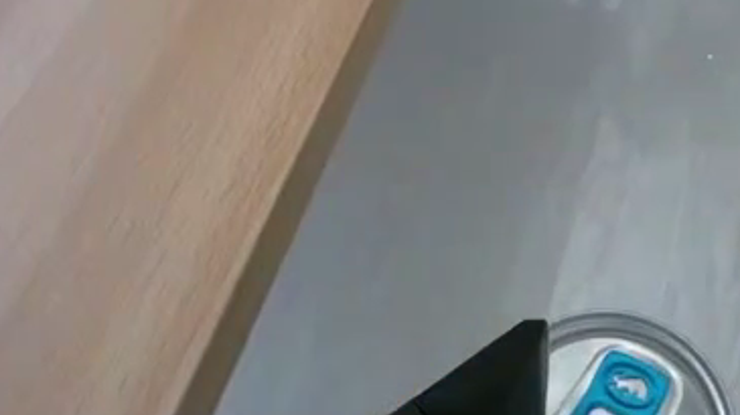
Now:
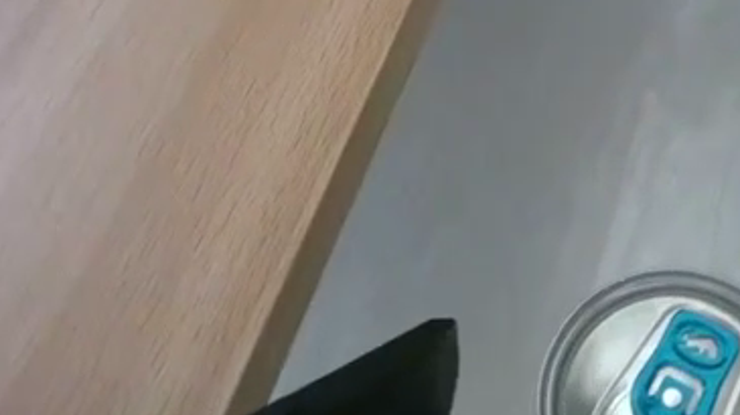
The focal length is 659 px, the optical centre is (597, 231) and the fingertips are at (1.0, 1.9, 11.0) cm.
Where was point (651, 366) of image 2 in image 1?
[583, 408]
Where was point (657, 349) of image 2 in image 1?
[589, 390]
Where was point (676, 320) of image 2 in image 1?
[607, 362]
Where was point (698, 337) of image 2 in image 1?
[628, 377]
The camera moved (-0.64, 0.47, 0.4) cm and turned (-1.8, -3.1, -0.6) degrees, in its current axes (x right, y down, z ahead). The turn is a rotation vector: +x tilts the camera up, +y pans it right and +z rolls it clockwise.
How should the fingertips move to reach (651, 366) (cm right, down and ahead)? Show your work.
In image 1: (583, 408)
Lens distortion: small
With the camera's turn undone = (583, 408) rotated by (1.8, 3.1, 0.6) degrees = (617, 386)
Disparity in x = 617 - 651 = -34 px
Pixels from centre = 617 - 597 = 20 px
Depth = (focal length * move right - pixels from centre * move ahead) / disparity = (659 * (-0.64) - 20 * 0.4) / (-34) = (-421.76 - 8) / (-34) = -429.76 / (-34) = 12.6 cm
Right of the camera = (x - centre x) * depth / focal length = (651 - 597) * 12.6 / 659 = 1.0 cm
Down from the camera = (y - centre y) * depth / focal length = (366 - 231) * 12.6 / 659 = 2.6 cm
From the fingertips = (right, down, depth) - fingertips = (1.0, 2.6, 12.6) - (1.0, 1.9, 11.0) = (0.0, 0.7, 1.6) cm
Would the fingertips close on that exact spot? maybe
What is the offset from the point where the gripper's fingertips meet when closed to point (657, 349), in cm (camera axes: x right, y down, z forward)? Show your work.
In image 1: (589, 390)
Lens distortion: small
With the camera's turn undone = (589, 390) rotated by (1.8, 3.1, 0.6) degrees = (623, 368)
Disparity in x = 623 - 657 = -34 px
Pixels from centre = 623 - 597 = 26 px
Depth = (focal length * move right - pixels from centre * move ahead) / disparity = (659 * (-0.64) - 26 * 0.4) / (-34) = (-421.76 - 10.4) / (-34) = -432.16 / (-34) = 12.7 cm
Right of the camera = (x - centre x) * depth / focal length = (657 - 597) * 12.7 / 659 = 1.2 cm
Down from the camera = (y - centre y) * depth / focal length = (349 - 231) * 12.7 / 659 = 2.3 cm
From the fingertips = (right, down, depth) - fingertips = (1.2, 2.3, 12.7) - (1.0, 1.9, 11.0) = (0.2, 0.4, 1.7) cm
Would the fingertips close on that exact spot? no
